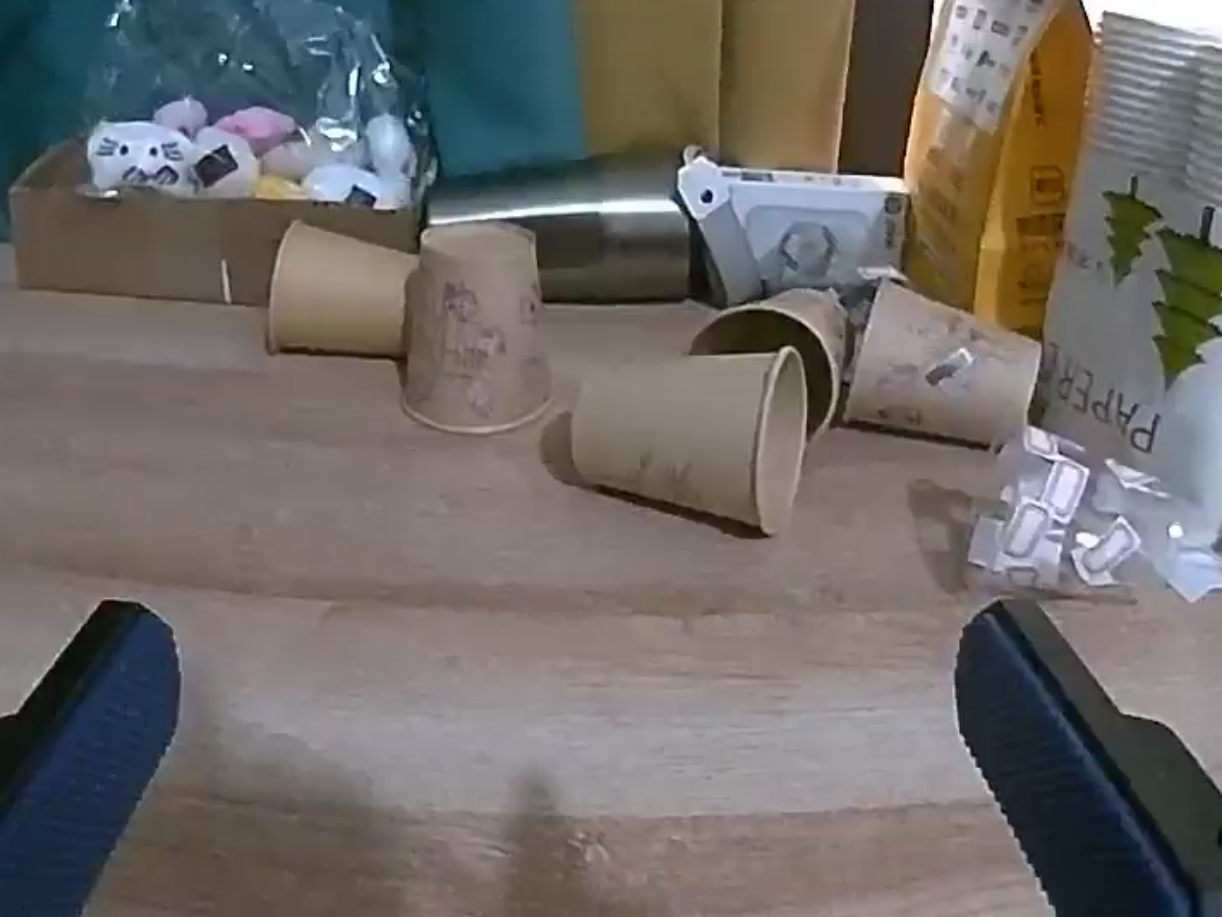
If the cardboard box at (110,246) slid sideways at a constant speed, which way, right or left, would get it out of the photo later? right
If something struck the cardboard box at (110,246) on its left as seen in the photo, would the cardboard box at (110,246) move toward the middle or the edge of the frame? the middle
